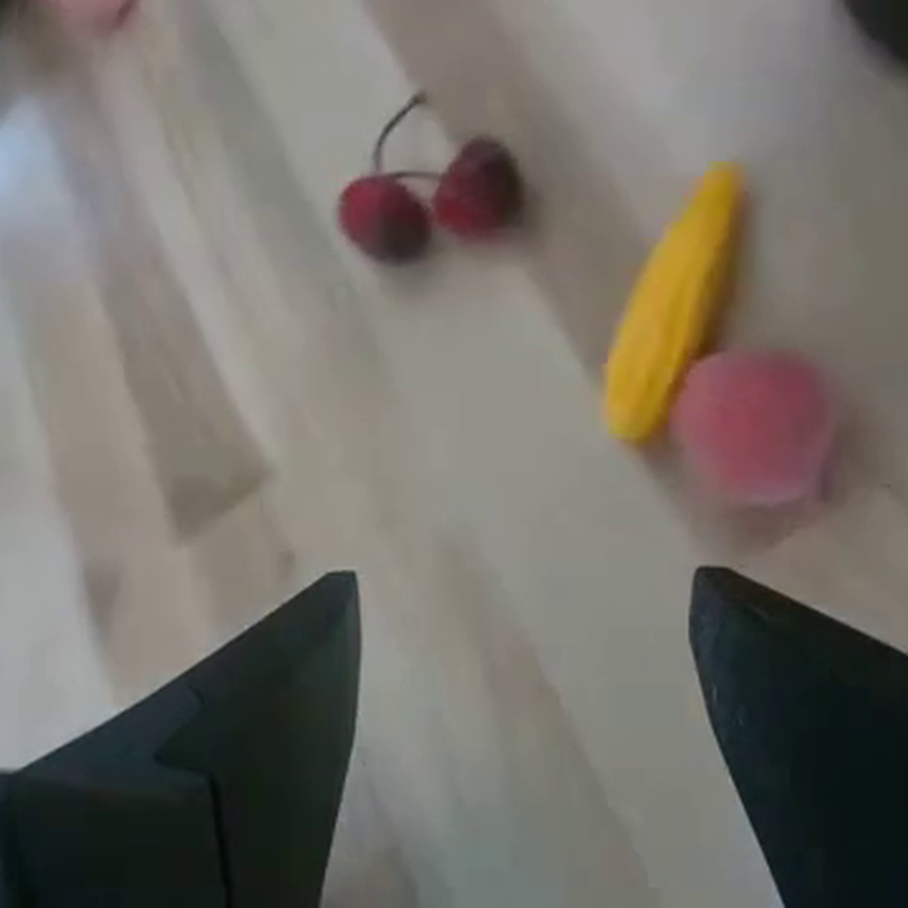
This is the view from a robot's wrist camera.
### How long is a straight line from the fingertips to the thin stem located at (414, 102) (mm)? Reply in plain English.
Straight-line range from the fingertips to the thin stem located at (414, 102): 172 mm.

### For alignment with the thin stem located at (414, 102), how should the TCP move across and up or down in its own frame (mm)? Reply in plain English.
To center the thin stem located at (414, 102) on the tool axis, the gripper moves 21 mm left and 69 mm up.

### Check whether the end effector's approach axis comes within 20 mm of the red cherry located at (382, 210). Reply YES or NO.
NO

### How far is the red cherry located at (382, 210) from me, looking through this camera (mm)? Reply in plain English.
From where the picture was taken, the red cherry located at (382, 210) is about 209 mm away.

